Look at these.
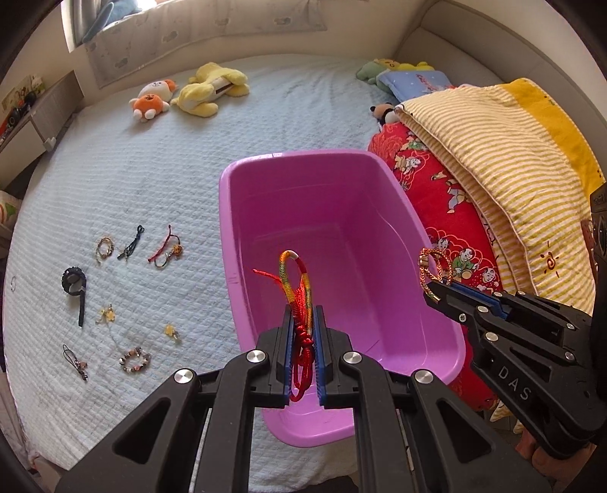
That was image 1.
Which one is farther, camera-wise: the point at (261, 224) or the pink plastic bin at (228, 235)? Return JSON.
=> {"result": "point at (261, 224)"}
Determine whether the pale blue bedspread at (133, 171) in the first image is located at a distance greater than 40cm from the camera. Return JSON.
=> {"result": true}
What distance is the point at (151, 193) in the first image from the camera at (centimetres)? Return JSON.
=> {"result_cm": 46.2}
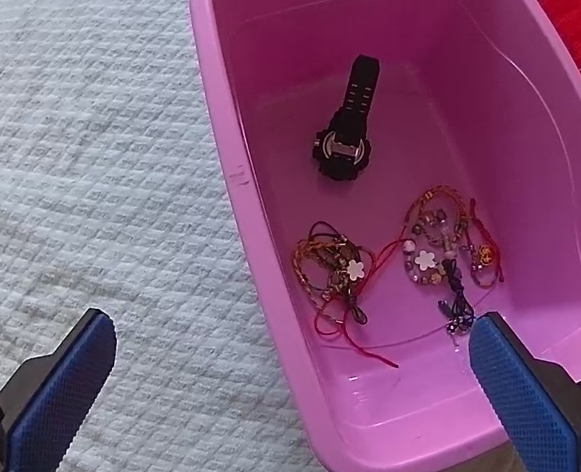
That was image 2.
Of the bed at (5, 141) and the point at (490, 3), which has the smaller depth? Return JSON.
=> {"result": "point at (490, 3)"}
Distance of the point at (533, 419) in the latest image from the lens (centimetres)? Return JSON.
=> {"result_cm": 8.0}
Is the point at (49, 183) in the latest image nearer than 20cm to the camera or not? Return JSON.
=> {"result": false}
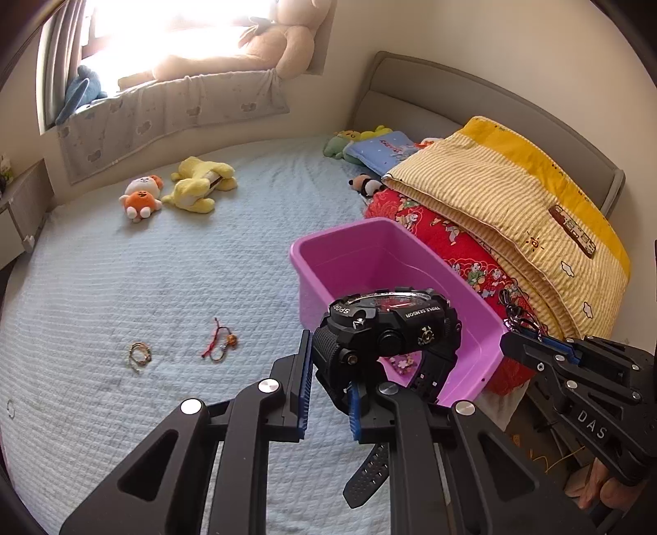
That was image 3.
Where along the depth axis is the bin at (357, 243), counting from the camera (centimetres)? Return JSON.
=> {"result_cm": 50.7}
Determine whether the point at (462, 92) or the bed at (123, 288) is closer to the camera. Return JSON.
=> {"result": "bed at (123, 288)"}
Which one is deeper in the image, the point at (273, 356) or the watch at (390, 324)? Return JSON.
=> {"result": "point at (273, 356)"}
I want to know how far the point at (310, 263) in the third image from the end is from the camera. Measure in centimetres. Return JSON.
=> {"result_cm": 44.9}
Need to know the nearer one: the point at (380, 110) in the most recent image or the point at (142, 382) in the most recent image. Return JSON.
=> {"result": "point at (142, 382) in the most recent image"}
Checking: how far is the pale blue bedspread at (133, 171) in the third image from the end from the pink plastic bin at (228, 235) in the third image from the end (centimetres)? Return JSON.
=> {"result_cm": 49.0}
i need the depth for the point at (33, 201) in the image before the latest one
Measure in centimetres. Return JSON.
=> {"result_cm": 41.5}
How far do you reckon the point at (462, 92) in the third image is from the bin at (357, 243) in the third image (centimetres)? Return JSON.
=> {"result_cm": 101.4}
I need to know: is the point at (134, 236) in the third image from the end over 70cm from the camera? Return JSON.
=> {"result": false}
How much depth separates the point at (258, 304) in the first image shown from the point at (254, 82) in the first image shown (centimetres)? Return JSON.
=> {"result_cm": 30.8}
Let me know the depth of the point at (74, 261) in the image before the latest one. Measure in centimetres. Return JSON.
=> {"result_cm": 40.6}
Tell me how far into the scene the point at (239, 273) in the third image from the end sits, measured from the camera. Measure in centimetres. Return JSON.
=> {"result_cm": 23.7}
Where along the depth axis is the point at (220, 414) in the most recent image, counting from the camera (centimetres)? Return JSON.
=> {"result_cm": 6.8}
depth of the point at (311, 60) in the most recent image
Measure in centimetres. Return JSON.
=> {"result_cm": 98.5}
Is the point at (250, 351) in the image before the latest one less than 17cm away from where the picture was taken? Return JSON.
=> {"result": false}
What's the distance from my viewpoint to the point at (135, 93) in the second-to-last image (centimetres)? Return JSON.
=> {"result_cm": 44.1}
